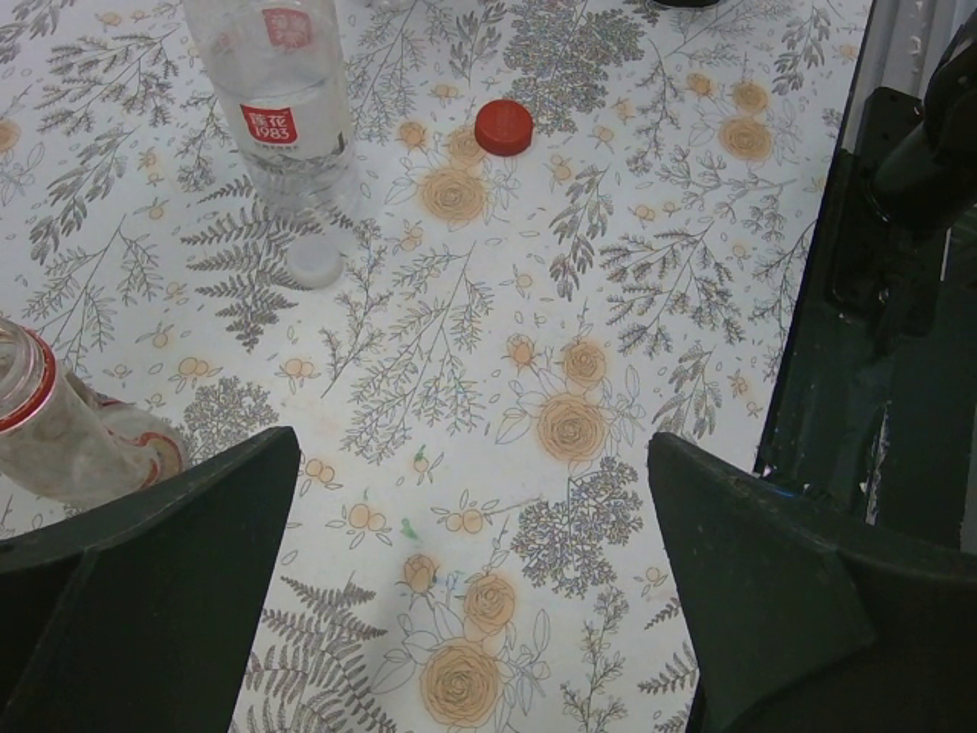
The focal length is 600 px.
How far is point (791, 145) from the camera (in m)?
0.434
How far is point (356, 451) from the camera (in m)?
0.334
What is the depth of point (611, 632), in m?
0.312
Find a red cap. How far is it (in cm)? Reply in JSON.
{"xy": [504, 122], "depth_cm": 40.6}
